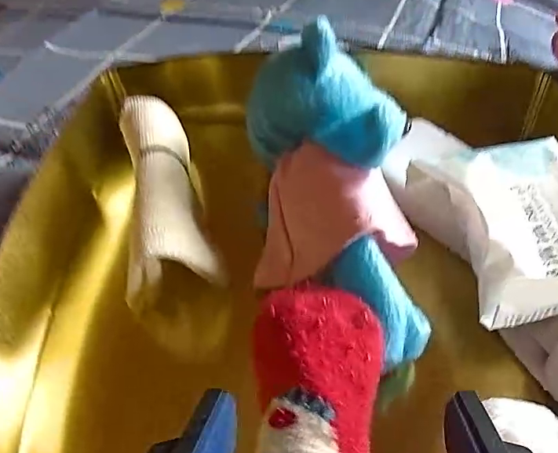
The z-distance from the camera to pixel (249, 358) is 19.1 cm.
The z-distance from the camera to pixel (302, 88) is 18.9 cm.
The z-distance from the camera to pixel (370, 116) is 17.1 cm.
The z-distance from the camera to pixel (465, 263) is 21.4 cm.
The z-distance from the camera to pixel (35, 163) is 29.0 cm.
